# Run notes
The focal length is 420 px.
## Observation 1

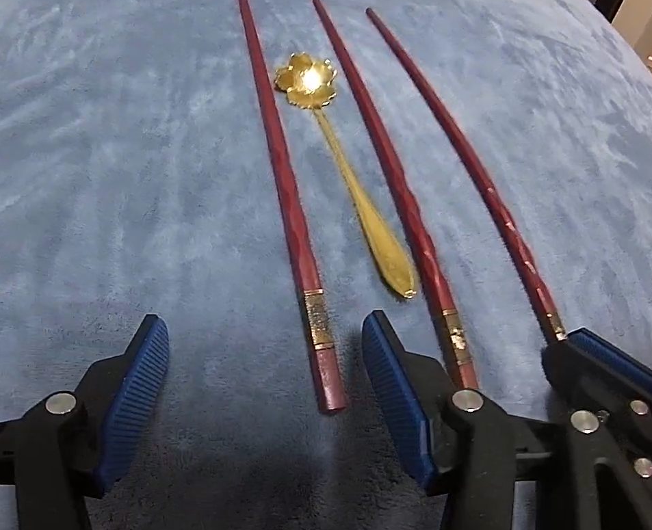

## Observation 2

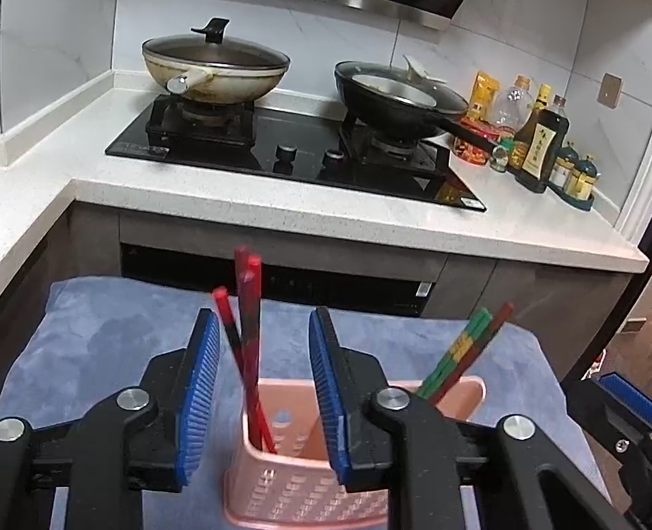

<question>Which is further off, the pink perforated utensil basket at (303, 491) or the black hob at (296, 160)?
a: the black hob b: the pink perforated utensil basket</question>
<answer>a</answer>
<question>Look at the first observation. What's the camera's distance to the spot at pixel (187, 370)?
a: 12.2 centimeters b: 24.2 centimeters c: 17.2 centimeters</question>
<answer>a</answer>
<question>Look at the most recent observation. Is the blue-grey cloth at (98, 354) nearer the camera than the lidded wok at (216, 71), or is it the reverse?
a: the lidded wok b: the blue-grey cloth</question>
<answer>b</answer>
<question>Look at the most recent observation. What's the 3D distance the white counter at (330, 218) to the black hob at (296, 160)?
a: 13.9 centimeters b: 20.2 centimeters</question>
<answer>b</answer>
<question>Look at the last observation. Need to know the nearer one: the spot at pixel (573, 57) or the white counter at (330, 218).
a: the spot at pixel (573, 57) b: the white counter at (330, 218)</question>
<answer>b</answer>
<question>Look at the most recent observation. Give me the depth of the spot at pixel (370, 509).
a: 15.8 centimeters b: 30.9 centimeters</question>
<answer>b</answer>
